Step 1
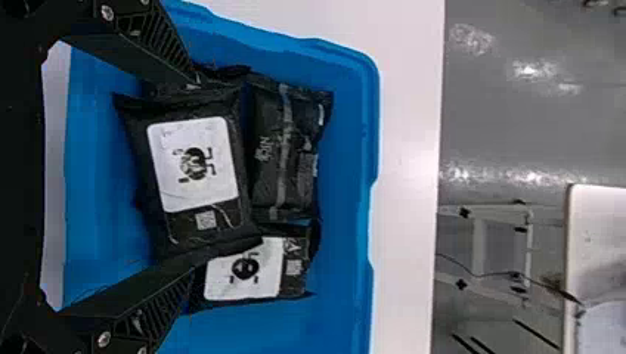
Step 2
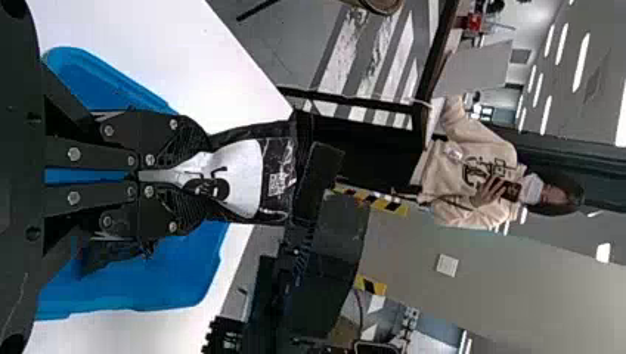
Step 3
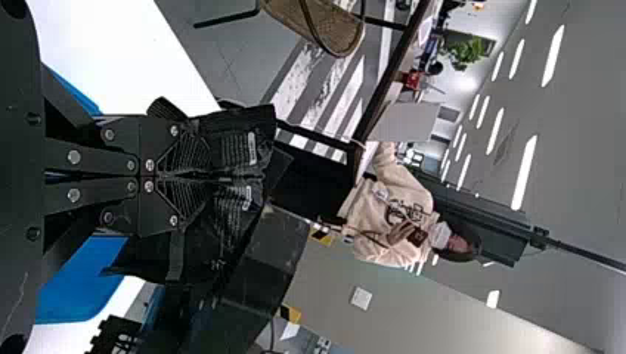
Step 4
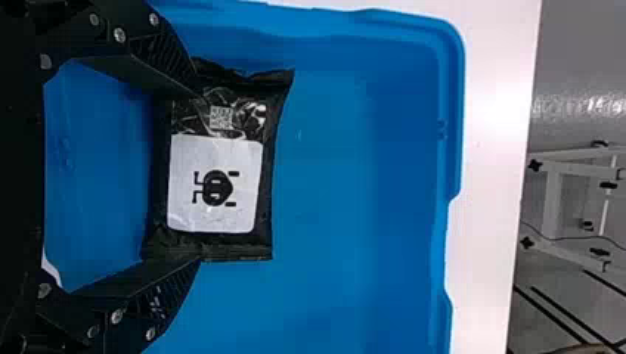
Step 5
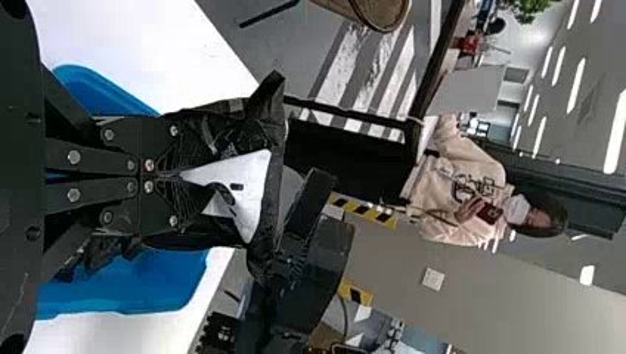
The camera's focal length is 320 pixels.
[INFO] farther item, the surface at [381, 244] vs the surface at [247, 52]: the surface at [381, 244]
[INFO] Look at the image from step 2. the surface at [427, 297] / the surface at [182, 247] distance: 2.03m
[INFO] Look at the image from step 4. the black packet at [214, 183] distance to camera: 0.20m
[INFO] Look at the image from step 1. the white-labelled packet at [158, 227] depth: 0.24m
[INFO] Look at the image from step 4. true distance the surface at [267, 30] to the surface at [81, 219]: 0.17m
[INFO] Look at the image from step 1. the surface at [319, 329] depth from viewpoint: 0.34m
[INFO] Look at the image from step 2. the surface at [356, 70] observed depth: 3.04m
